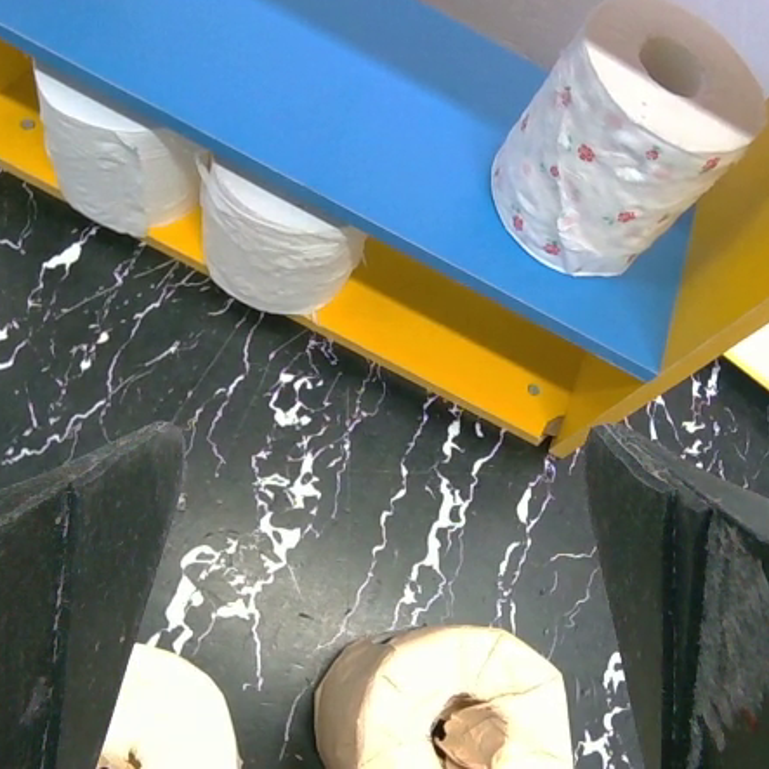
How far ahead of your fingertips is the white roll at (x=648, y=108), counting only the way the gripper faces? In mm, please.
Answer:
It's 208 mm.
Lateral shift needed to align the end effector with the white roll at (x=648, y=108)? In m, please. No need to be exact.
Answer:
0.12 m to the right, approximately.
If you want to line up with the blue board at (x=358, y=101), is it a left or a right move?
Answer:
Should be left.
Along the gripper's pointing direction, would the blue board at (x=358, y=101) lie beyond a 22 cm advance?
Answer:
Yes.
